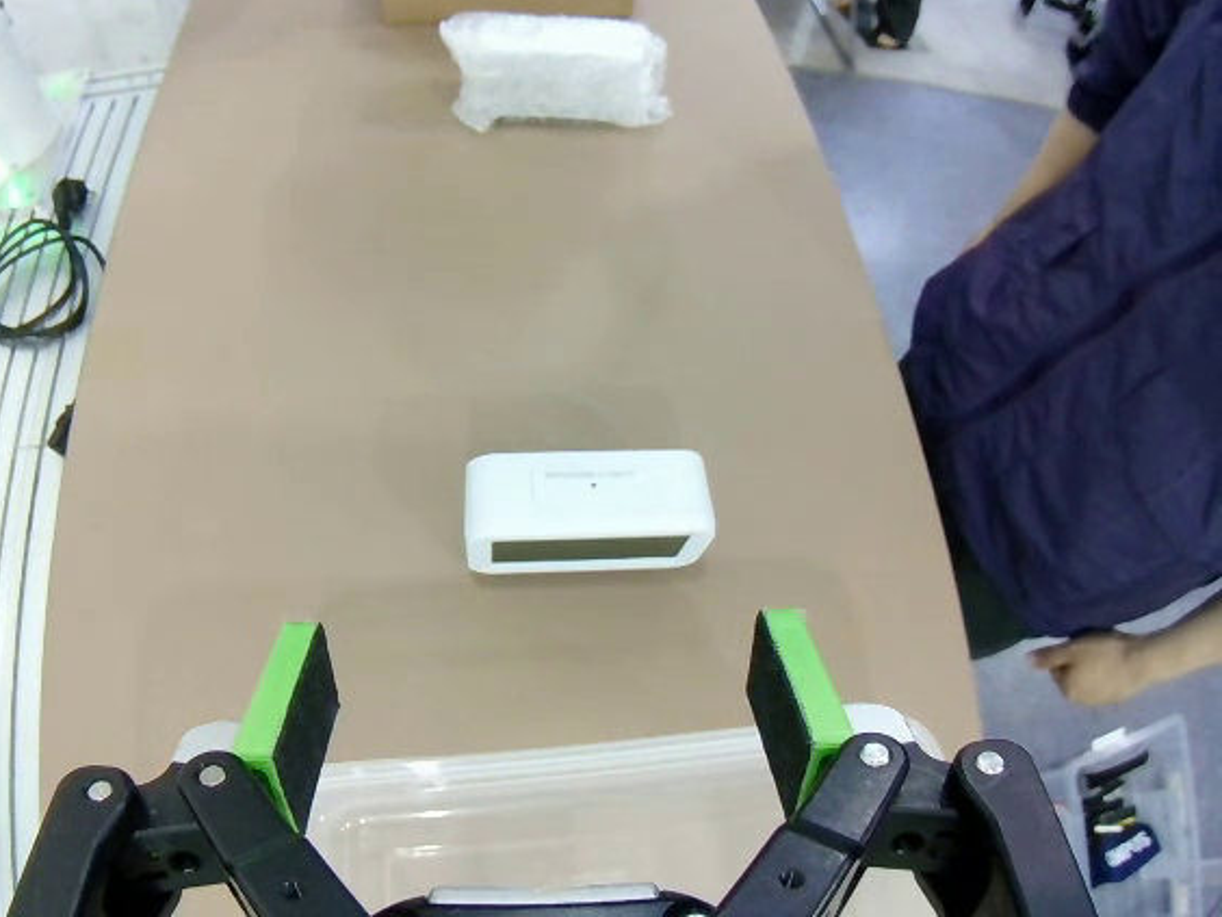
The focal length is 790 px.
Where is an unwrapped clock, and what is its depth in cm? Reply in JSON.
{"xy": [592, 510], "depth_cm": 40.9}
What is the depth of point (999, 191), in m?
1.94
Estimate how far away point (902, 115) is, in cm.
203.2
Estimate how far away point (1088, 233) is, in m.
0.46
